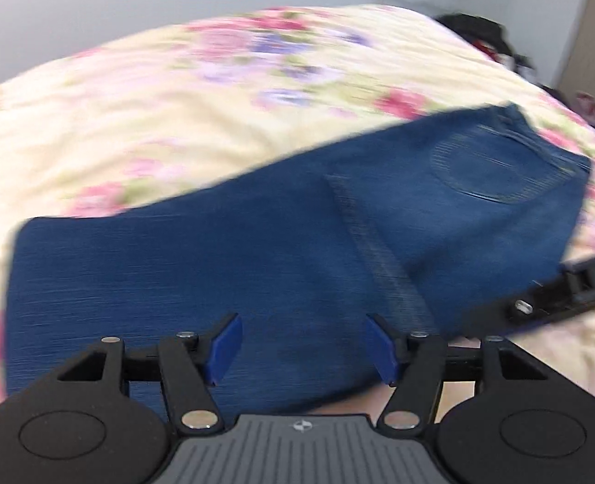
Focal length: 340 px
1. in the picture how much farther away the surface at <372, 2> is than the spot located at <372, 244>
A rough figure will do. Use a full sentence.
Compared with the spot located at <372, 244>, the surface at <372, 2> is farther from the lens by 158 centimeters.
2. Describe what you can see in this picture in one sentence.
A dark blue denim garment lies on a cream, floral-patterned cover, with the black and blue jaws of a gripper in the foreground and part of another black device at the right edge.
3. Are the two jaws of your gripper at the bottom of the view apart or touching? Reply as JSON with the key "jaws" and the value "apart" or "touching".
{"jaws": "apart"}
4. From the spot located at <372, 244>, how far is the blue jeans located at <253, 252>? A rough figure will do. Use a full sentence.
Measured point to point, the spot located at <372, 244> and the blue jeans located at <253, 252> are 10 centimeters apart.
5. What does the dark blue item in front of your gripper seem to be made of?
It seems to be made of denim.
